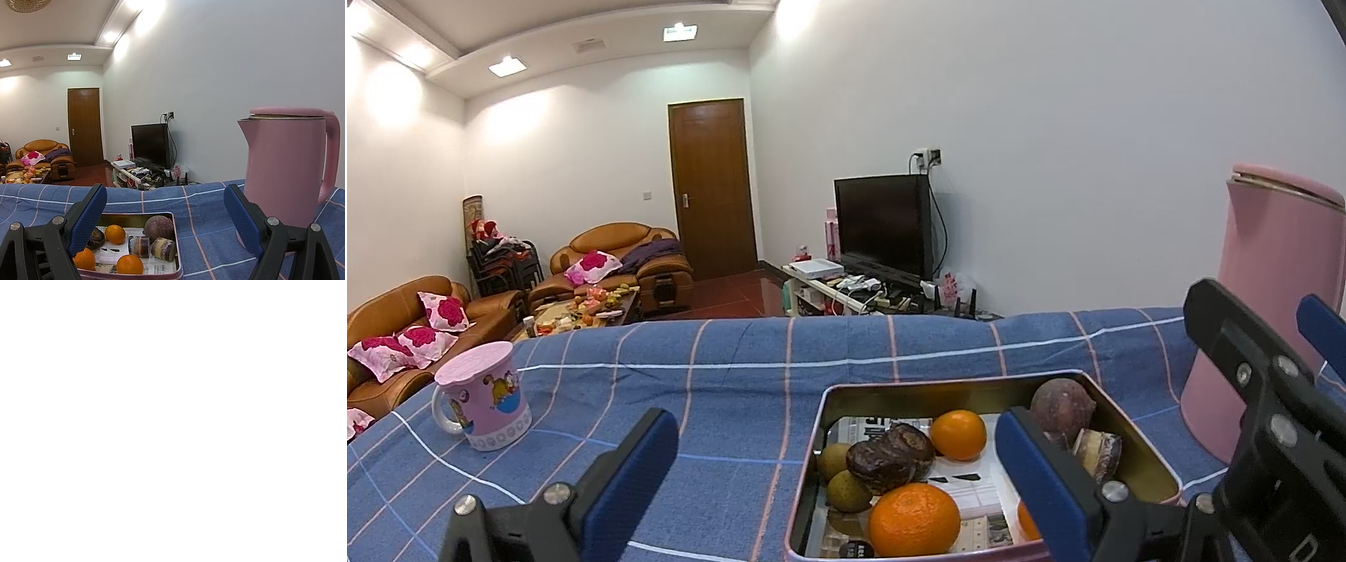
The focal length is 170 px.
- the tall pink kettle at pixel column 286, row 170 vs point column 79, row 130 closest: The tall pink kettle at pixel column 286, row 170.
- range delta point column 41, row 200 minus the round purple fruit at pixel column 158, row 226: 5.9 centimeters.
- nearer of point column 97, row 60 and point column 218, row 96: Point column 218, row 96.
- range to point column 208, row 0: 111.5 centimeters.
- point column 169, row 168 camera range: 165.5 centimeters.
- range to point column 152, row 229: 23.9 centimeters.
